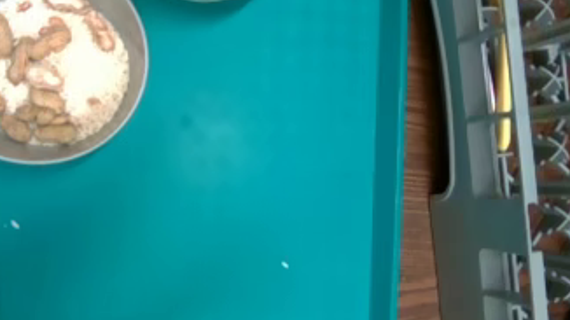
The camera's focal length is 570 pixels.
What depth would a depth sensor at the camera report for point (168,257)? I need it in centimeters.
approx. 37.2cm
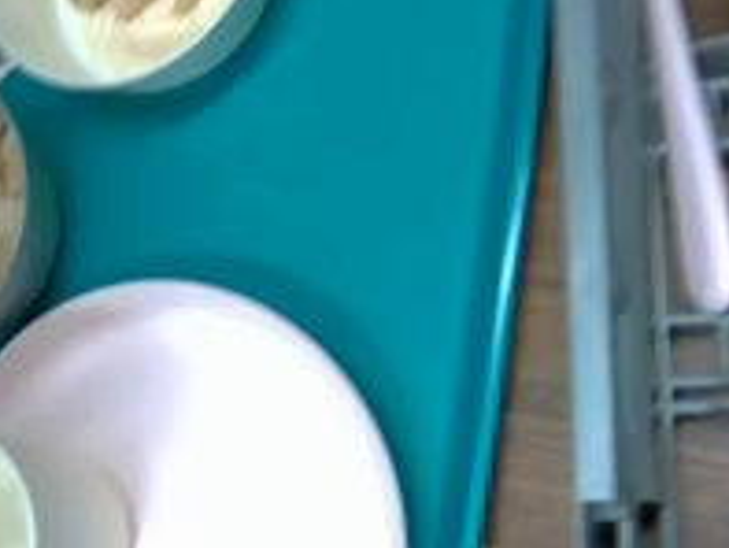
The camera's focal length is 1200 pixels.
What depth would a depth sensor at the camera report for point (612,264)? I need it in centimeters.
approx. 32.1cm
